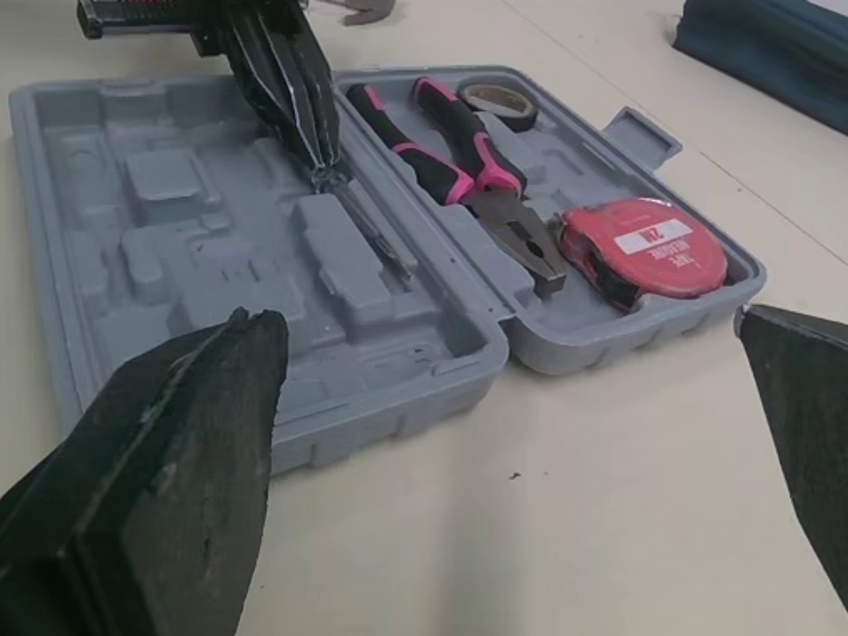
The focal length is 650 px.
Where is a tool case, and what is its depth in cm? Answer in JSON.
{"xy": [175, 217], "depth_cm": 22.9}
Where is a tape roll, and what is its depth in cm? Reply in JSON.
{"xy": [490, 99], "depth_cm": 36.9}
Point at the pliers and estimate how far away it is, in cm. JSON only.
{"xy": [482, 182], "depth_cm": 28.1}
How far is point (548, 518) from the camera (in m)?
0.18
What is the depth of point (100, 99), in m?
0.27
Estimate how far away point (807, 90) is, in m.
0.50
